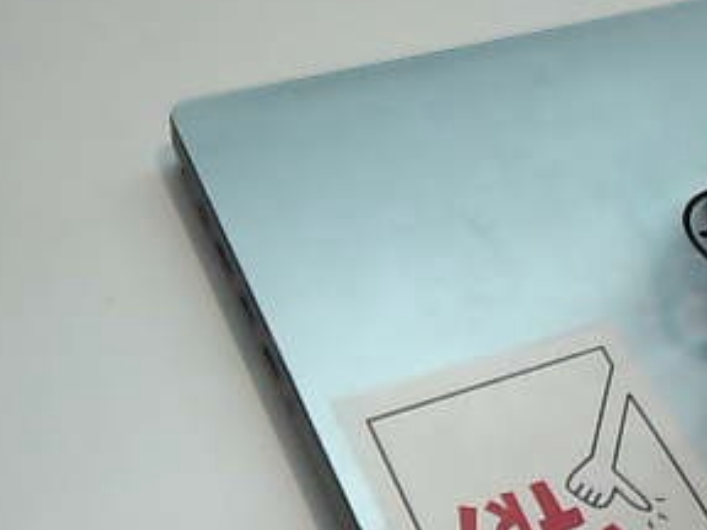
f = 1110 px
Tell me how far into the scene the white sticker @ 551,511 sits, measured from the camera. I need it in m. Roughly 0.290 m
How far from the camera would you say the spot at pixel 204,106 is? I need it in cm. Roughly 38.3 cm
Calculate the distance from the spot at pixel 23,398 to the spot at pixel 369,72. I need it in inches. Roughly 6.5 in
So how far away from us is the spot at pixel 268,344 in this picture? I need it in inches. Roughly 12.8 in
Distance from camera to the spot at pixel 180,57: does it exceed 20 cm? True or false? True
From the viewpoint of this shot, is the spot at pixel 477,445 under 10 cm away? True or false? False
